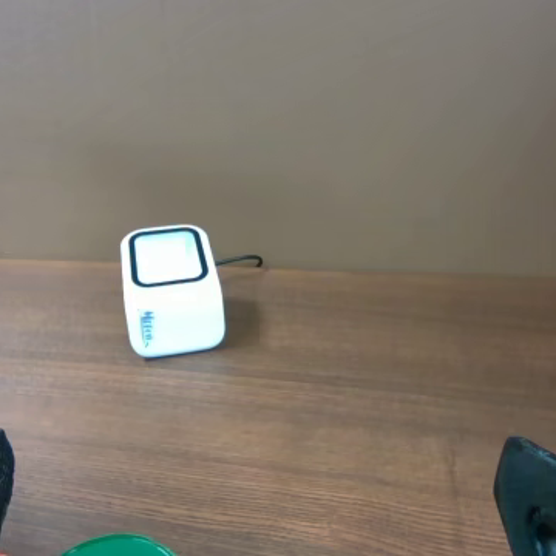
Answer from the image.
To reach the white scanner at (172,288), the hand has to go left.
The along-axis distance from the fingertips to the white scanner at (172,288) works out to 0.35 metres.
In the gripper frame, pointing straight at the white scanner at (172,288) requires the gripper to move down.
